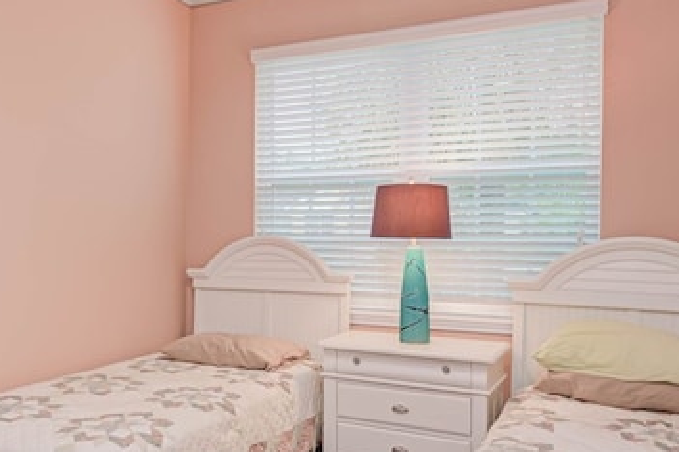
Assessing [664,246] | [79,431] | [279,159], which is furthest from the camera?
[279,159]

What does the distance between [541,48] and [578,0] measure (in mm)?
243

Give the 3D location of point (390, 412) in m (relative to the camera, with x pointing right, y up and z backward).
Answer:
(0.21, -0.82, -3.03)

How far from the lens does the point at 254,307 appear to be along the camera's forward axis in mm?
3775

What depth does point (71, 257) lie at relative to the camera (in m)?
3.10

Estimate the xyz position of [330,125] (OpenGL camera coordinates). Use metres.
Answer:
(-0.06, 0.55, -3.77)

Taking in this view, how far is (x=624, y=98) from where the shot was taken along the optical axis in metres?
3.25

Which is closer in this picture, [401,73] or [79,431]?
[79,431]

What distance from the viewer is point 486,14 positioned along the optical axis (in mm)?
3452

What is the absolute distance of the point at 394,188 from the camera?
10.5 ft

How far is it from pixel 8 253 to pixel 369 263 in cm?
183

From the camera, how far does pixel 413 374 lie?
9.90 feet

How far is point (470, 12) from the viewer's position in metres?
3.49

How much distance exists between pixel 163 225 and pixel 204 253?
0.32 meters

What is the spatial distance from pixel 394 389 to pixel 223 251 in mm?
1329

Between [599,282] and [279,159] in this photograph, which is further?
[279,159]

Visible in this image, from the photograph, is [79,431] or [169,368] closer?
[79,431]

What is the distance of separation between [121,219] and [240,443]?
4.80 feet

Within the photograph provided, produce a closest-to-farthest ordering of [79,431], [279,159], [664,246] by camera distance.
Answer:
[79,431] → [664,246] → [279,159]

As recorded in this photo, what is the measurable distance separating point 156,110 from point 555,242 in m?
2.18

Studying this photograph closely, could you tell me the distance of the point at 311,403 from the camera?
10.6ft

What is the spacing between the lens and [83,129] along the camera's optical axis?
318cm

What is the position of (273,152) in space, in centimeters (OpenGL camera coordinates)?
(-39, 42, -389)
